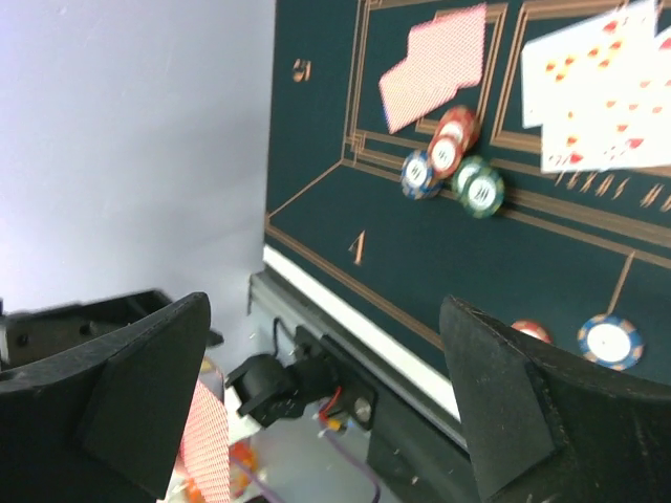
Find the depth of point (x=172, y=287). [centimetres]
74.0 centimetres

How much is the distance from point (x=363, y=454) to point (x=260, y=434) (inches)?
15.3 inches

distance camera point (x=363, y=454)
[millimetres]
587 millimetres

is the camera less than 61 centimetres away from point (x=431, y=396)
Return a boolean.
True

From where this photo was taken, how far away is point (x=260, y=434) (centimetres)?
90.1 centimetres

